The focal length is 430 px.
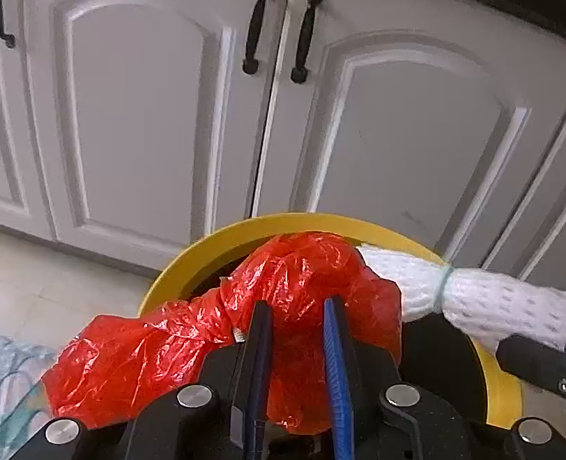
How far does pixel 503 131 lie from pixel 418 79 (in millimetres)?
142

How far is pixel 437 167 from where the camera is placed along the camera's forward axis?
22.33 inches

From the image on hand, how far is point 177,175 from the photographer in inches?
25.67

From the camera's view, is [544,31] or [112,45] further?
[112,45]

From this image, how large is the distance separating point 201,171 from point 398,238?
1.215 ft

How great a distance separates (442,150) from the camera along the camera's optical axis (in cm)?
54.8

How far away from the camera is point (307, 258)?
0.14 meters

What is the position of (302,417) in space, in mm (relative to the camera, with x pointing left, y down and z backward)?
(-6, 59, -126)

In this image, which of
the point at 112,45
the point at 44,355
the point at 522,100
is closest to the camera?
the point at 44,355

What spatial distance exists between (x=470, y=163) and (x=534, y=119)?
111mm

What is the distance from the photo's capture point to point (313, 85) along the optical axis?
1.704ft

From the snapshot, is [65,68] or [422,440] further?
[65,68]

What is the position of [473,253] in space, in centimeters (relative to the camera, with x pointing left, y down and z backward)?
(-31.4, 4.0, -66.1)

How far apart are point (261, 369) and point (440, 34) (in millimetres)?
477

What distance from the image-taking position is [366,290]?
13.7 centimetres

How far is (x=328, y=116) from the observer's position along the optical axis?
54.5 cm

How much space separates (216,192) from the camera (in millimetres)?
663

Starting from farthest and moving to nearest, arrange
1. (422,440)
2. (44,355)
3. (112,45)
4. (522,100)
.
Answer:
(112,45)
(522,100)
(44,355)
(422,440)

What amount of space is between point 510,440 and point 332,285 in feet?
0.24

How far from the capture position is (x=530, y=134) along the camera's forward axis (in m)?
0.51

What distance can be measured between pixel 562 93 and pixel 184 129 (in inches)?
20.73

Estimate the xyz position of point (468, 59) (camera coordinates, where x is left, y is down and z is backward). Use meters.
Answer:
(-0.225, -0.206, -0.459)

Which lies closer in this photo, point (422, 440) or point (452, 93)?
point (422, 440)
